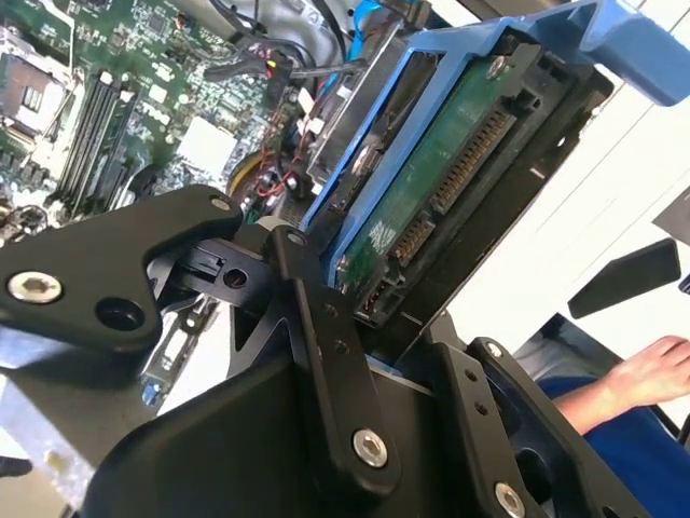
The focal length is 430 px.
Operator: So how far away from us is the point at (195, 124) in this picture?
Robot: Roughly 0.417 m.
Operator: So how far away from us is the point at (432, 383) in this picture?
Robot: Roughly 0.100 m.
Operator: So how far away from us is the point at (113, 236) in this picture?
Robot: Roughly 0.081 m.
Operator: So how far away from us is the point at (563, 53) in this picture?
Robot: Roughly 0.090 m.
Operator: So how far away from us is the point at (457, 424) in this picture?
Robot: Roughly 0.083 m.
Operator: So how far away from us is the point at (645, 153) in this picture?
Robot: Roughly 0.454 m.
